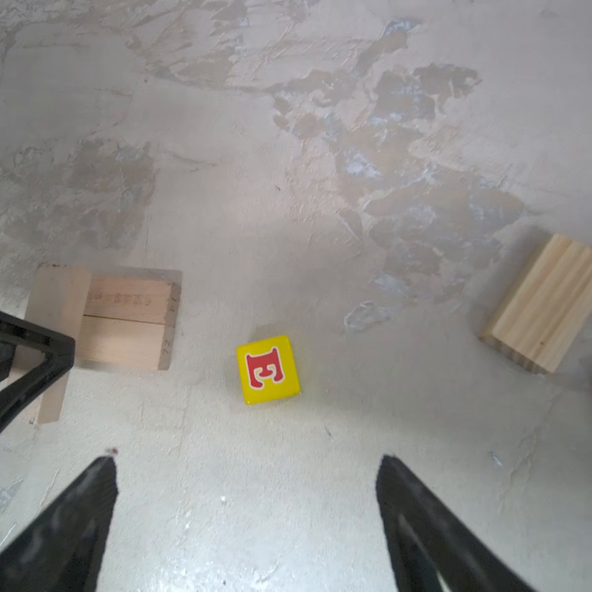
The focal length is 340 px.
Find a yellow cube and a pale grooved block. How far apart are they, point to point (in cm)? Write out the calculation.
Yellow cube: at (267, 362), depth ≈ 17.3 cm
Pale grooved block: at (540, 317), depth ≈ 15.8 cm
Offset across the image ≈ 13.1 cm
Depth offset = 17.3 - 15.8 = 1.5 cm
Total distance = sqrt(offset across the image^2 + depth offset^2) = sqrt(13.1^2 + 1.5^2) = 13.2 cm
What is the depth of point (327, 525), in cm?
16.9
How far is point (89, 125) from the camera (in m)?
0.263
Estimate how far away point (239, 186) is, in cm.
22.3
